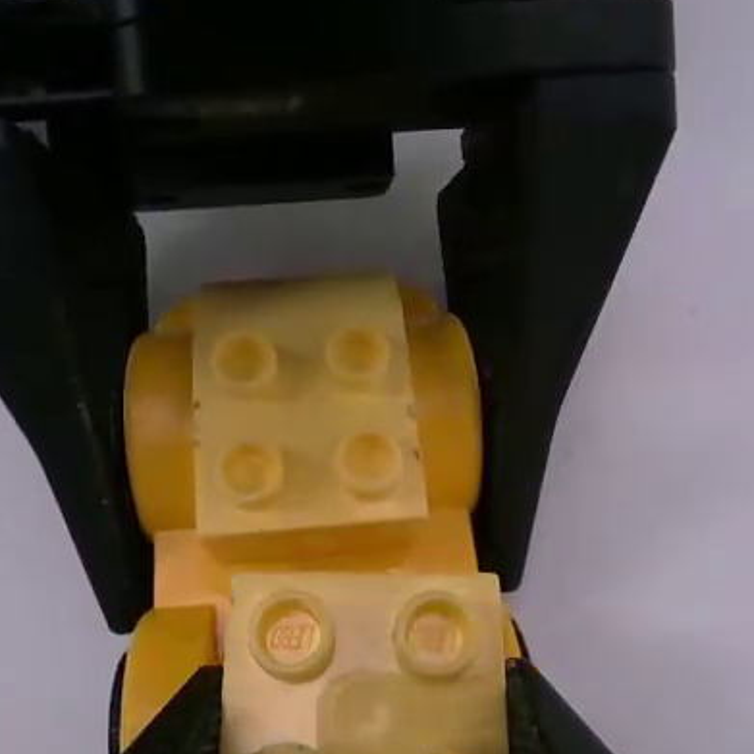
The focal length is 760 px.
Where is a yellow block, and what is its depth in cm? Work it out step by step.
Pixel: (309, 403)
Edge pixels: (194, 415), (413, 398)
Apparent span = sqrt((413 - 194)^2 + (415 - 398)^2) = 220 px
Real span: about 3.1 cm
Depth = focal length * real span / apparent span = 760 * 3.1 / 220 = 10.7 cm
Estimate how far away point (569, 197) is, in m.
0.096
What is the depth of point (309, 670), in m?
0.083
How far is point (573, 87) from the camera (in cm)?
9.0
